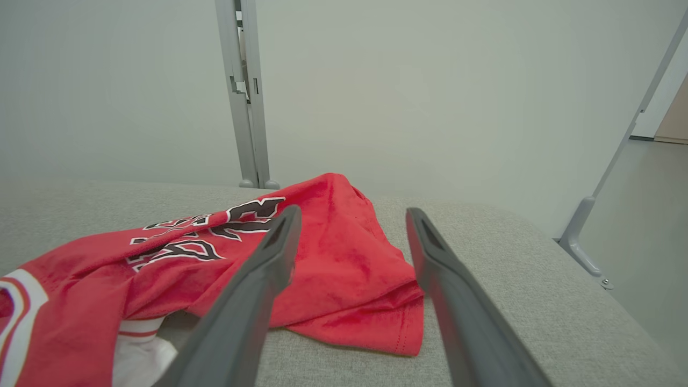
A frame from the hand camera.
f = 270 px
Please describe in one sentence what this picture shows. A red garment with black and white lettering lies rumpled on a grey speckled surface in front of pale panels, with two dark gripper fingers in the foreground.
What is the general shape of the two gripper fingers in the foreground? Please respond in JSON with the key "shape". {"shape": "long and narrow, tapering towards rounded tips"}
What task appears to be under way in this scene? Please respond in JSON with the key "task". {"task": "handling a piece of clothing on a flat surface, possibly to fold or pick it up"}
Determine the distance from the surface at column 187, row 84 to the red jersey near column 344, row 252. Answer in meters. Roughly 0.602 m
